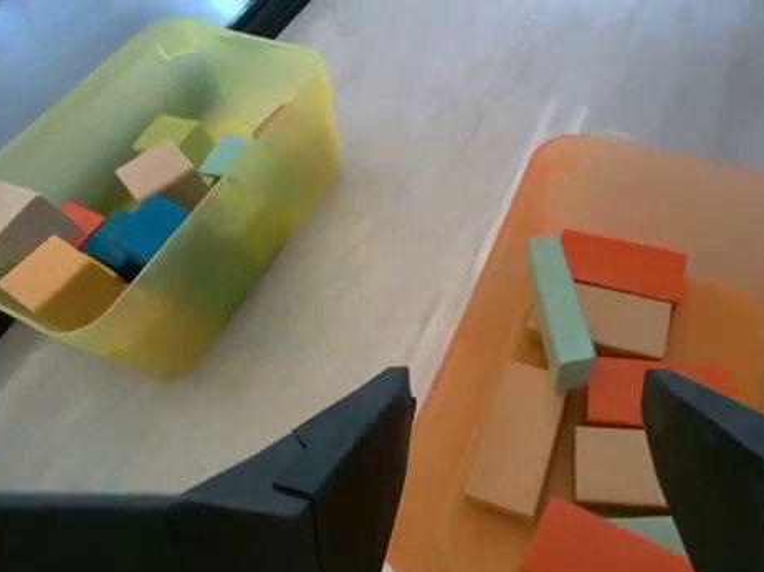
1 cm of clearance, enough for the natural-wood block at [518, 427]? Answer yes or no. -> No
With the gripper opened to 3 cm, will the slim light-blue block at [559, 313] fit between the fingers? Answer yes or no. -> Yes
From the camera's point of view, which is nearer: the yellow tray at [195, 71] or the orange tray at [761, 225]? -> orange tray
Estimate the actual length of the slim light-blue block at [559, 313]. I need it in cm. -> 7
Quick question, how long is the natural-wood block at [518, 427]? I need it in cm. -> 6
